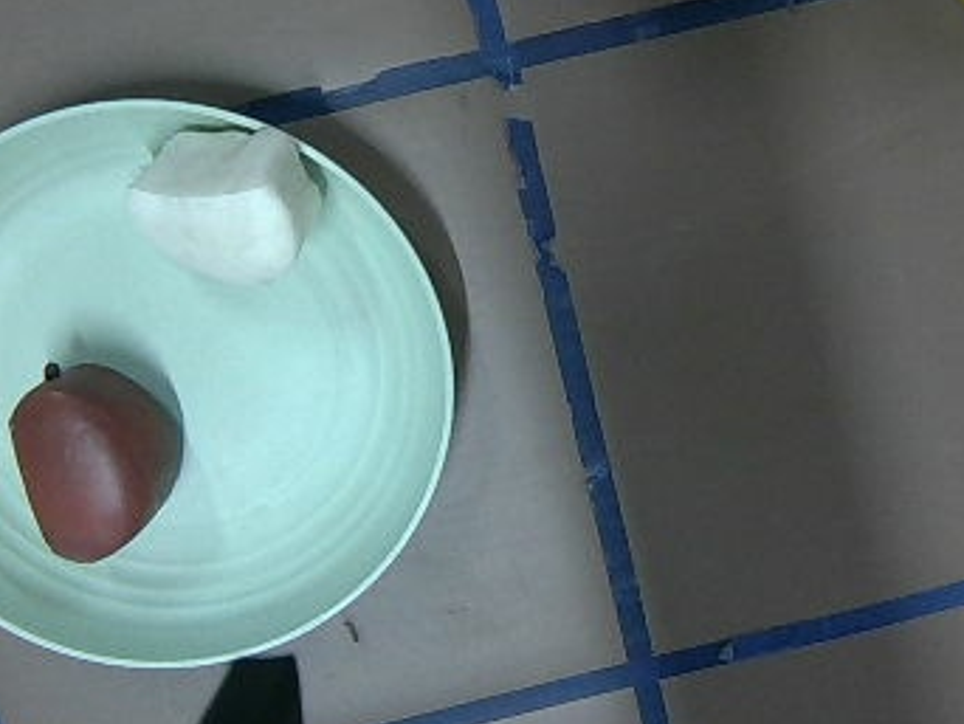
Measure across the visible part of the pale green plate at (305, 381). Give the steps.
Actual size: about 19.9 cm
Edges: (152, 102), (152, 663)
Size in the image = 663 - 102 = 561 px
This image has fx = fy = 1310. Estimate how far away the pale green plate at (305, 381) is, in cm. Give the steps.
Distance = focal length * actual size / size in the image = 1310 * 19.9 / 561 = 46.5 cm
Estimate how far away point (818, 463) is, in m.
0.49
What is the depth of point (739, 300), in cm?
47.8
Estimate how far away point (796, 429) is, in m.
0.49
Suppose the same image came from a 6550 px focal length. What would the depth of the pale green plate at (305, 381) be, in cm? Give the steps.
Distance = focal length * actual size / size in the image = 6550 * 19.9 / 561 = 232.3 cm
